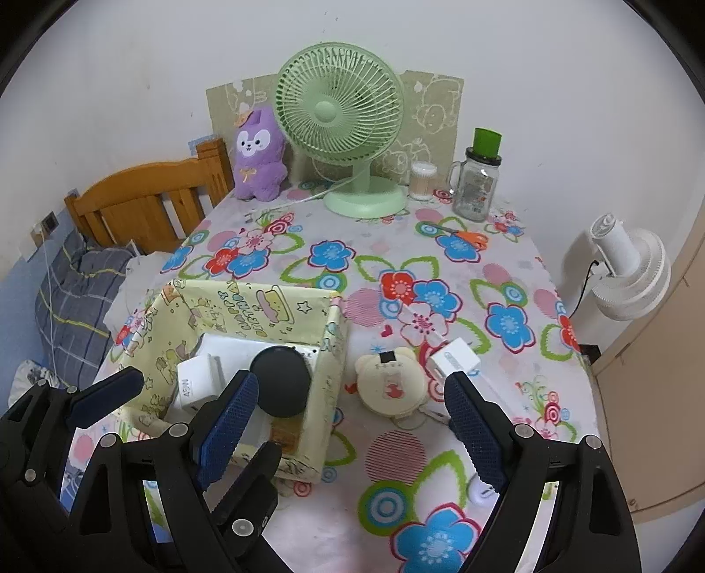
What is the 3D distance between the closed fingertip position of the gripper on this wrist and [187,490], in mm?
93

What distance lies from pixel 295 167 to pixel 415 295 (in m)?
0.463

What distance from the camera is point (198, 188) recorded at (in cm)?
66.0

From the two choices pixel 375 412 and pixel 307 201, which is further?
pixel 307 201

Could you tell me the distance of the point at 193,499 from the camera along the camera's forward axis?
44 mm

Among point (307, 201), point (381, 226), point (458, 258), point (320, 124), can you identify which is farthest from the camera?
point (307, 201)

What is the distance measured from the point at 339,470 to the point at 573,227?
0.839 meters

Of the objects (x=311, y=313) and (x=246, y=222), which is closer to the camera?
(x=311, y=313)

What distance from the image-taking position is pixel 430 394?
27.1cm

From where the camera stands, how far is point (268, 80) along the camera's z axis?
438mm

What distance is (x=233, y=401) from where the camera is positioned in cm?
8.8

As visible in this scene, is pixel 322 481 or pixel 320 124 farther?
pixel 320 124

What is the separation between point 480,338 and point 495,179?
0.321 metres

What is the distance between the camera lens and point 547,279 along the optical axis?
38.6 centimetres

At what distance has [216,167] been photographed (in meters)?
0.568

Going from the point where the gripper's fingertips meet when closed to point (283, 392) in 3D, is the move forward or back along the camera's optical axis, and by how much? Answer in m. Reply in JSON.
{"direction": "forward", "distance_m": 0.096}

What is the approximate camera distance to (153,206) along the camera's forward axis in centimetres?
67.6

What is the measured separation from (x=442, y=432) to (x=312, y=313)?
177 mm

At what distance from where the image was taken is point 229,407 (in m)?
0.084

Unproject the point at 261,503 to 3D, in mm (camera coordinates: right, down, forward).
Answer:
(-32, 73, 75)

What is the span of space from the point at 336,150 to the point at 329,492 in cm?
44.8

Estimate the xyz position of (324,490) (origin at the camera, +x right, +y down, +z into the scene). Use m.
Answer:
(-0.024, 0.173, 0.206)

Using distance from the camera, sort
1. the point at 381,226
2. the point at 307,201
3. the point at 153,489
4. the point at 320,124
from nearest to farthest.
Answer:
the point at 153,489 < the point at 320,124 < the point at 381,226 < the point at 307,201

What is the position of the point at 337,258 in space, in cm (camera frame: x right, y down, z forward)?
(-2.0, -6.8, 41.8)

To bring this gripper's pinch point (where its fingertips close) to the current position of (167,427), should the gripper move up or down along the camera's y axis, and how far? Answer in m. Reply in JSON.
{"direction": "down", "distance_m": 0.056}

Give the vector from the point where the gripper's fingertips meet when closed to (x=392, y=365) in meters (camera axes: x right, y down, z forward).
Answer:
(0.044, 0.032, 0.157)

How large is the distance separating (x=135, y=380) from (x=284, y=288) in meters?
0.152
